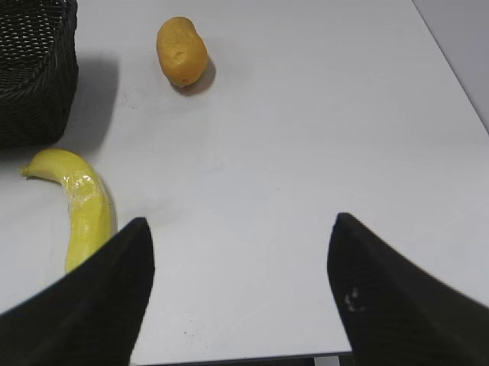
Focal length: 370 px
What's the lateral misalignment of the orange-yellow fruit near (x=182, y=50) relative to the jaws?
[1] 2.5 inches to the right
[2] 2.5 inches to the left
2
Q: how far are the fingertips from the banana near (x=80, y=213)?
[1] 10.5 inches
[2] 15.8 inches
1
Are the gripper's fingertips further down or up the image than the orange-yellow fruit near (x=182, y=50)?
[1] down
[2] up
1
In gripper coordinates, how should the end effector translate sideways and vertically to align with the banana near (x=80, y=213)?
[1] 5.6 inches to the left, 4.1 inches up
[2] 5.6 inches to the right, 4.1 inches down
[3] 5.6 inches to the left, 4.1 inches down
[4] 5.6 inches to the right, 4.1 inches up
3
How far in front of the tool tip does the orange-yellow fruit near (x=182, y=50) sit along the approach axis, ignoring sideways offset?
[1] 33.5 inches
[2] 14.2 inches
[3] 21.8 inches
2
